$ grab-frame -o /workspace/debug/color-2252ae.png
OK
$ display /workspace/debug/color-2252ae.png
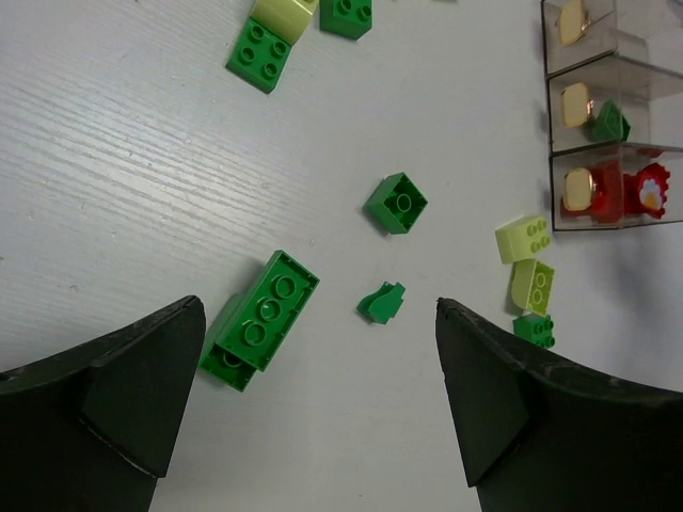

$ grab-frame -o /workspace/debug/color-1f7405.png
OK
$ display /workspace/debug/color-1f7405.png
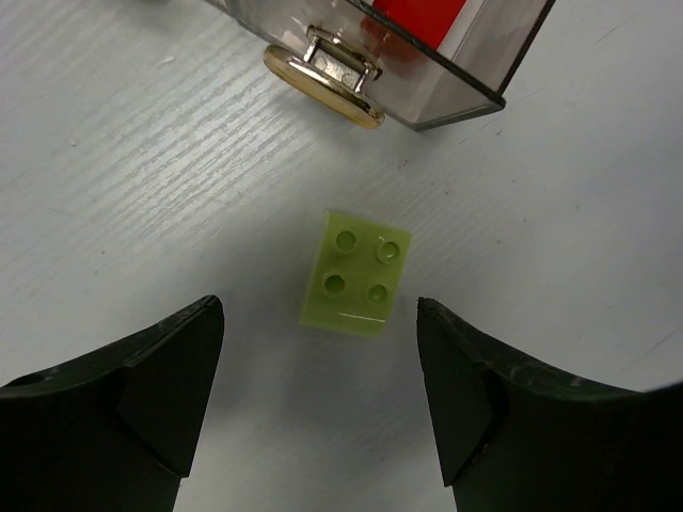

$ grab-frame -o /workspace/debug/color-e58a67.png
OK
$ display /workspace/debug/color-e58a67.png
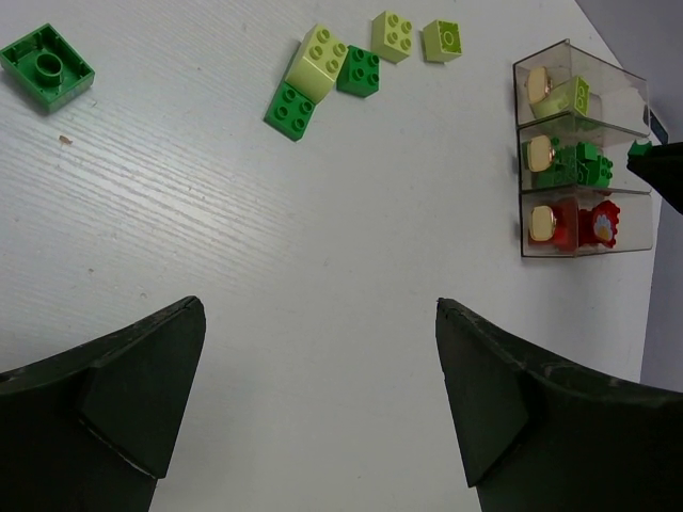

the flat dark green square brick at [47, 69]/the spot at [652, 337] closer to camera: The flat dark green square brick at [47, 69].
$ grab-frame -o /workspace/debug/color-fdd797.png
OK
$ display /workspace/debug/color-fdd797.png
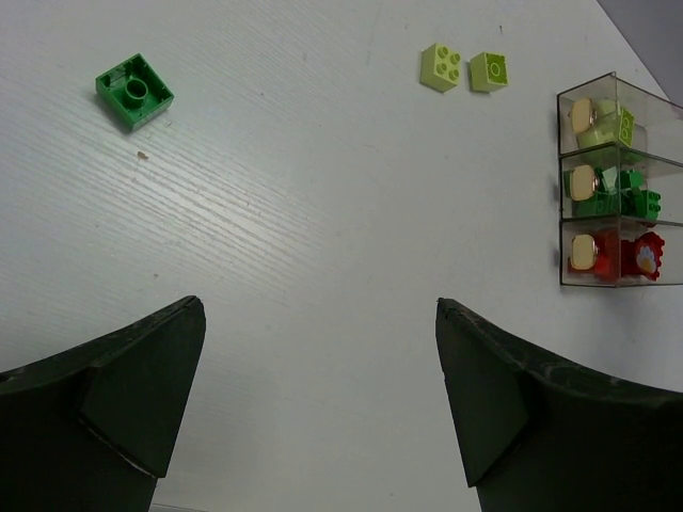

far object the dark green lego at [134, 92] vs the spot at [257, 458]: The spot at [257, 458].
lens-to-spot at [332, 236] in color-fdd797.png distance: 0.346 meters.
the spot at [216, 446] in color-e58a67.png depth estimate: 0.299 meters.
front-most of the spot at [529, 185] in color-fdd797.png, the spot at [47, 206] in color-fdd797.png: The spot at [47, 206] in color-fdd797.png.
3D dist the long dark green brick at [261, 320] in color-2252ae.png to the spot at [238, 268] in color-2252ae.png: 0.041 meters.
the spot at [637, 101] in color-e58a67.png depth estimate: 0.583 meters.
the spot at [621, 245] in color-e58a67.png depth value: 0.609 meters.
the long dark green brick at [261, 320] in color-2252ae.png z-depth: 0.241 meters.
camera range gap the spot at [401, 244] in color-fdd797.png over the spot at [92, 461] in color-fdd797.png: 0.300 meters.
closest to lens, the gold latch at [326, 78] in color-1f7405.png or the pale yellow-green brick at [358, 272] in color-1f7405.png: The gold latch.
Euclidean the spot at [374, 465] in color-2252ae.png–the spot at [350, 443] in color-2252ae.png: 0.031 meters.
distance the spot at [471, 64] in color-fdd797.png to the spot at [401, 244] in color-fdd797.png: 0.208 meters.
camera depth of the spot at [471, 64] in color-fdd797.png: 0.426 meters.
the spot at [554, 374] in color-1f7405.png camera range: 0.079 meters.
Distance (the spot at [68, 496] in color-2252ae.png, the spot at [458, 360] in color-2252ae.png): 0.097 meters.
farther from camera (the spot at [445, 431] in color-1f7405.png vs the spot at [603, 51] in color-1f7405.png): The spot at [603, 51] in color-1f7405.png.
